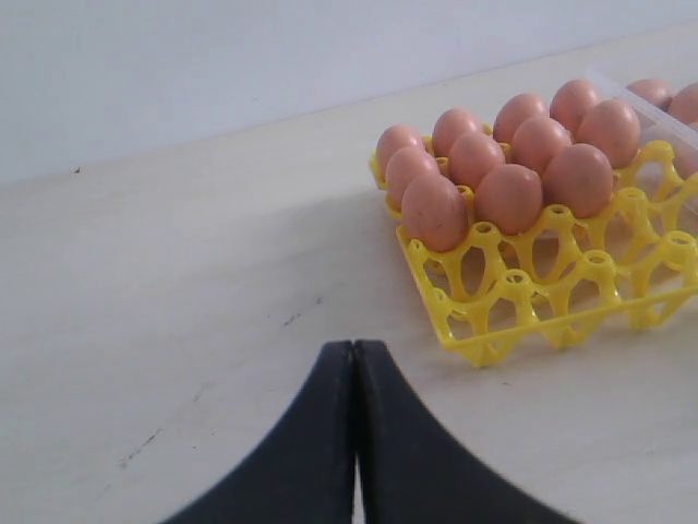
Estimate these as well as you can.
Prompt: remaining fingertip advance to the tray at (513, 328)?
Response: The approach depth from the fingertips to the tray at (513, 328) is about 15.8 cm.

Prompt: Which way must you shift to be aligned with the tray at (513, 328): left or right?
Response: To bring the tool in line with the tray at (513, 328), nudge it right.

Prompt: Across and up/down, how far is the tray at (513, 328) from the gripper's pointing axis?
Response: To center the tray at (513, 328) on the tool axis, the gripper moves 8.9 cm right and 7.8 cm down.

